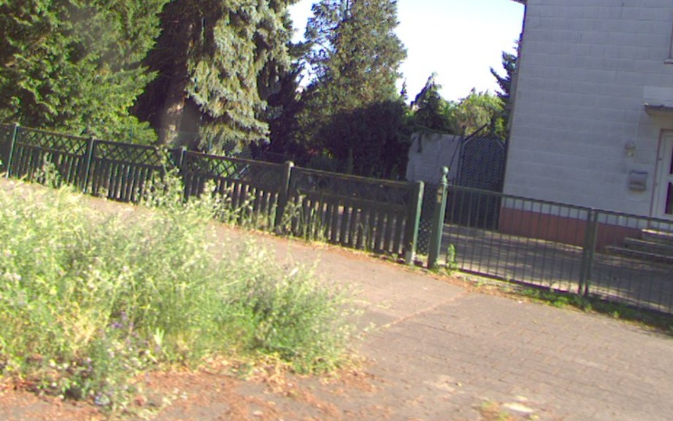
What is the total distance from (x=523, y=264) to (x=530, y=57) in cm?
701

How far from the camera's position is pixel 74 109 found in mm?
13913

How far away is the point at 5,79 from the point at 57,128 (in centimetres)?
140

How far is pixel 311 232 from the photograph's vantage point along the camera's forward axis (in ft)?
33.7

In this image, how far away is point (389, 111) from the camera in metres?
27.8

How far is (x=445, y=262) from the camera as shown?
11.5m

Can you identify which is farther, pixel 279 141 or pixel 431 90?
pixel 279 141

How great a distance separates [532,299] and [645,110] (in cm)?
957

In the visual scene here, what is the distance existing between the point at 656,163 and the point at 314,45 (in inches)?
577

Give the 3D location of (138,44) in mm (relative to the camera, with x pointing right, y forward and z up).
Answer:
(-3688, 13896, 2964)

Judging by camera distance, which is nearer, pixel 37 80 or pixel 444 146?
pixel 37 80

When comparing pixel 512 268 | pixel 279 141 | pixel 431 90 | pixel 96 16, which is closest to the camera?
pixel 512 268

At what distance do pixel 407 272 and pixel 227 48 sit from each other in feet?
36.9

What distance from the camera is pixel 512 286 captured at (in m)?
9.26

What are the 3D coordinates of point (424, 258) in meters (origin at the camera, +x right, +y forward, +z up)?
(1.10, 10.05, -0.58)

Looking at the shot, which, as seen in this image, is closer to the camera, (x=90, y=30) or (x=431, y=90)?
(x=90, y=30)

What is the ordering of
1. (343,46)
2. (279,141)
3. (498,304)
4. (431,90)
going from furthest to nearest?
(279,141), (431,90), (343,46), (498,304)

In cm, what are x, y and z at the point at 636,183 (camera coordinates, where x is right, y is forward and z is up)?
(637, 1713, 59)

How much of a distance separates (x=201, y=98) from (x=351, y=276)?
12.0m

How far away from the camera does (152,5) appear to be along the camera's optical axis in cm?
1374

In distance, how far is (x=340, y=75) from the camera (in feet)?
91.3

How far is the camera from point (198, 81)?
1937 cm

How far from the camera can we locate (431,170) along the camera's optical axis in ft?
93.8
